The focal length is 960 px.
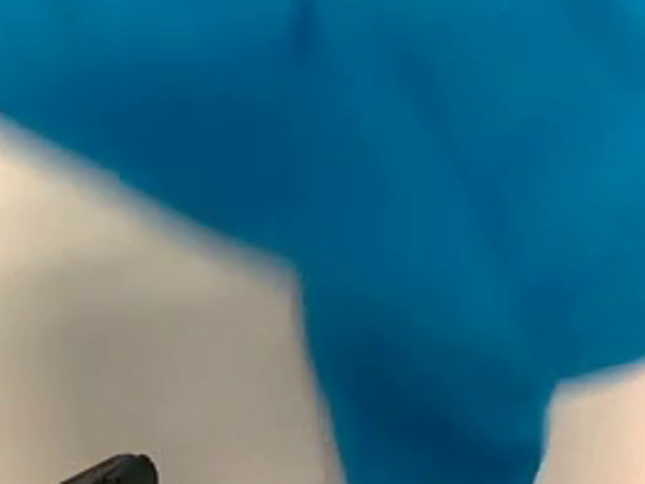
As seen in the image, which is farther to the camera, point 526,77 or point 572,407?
point 572,407

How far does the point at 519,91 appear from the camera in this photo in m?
0.18

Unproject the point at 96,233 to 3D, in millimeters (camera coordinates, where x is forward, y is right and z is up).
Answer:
(182, -40, 1)

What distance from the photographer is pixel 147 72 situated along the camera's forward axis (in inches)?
6.74

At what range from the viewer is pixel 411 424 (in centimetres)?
19.6

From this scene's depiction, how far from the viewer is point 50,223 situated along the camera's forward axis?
18.1 cm

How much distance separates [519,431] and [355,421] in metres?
0.04

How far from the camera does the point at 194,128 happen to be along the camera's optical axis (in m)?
0.17

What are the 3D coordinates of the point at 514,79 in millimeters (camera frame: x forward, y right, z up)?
(176, 35, 29)

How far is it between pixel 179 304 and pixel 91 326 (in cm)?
1.7

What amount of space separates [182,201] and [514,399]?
0.253 ft

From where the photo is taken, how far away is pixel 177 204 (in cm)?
18.0

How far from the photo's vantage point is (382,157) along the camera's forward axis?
0.18m

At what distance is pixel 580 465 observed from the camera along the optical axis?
207 mm

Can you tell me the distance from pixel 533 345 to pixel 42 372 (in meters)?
0.10

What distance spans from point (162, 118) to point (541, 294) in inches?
3.09

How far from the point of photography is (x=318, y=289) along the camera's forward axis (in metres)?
0.19

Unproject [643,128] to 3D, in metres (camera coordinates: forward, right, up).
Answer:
(0.181, 0.061, 0.022)

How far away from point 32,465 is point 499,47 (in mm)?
120
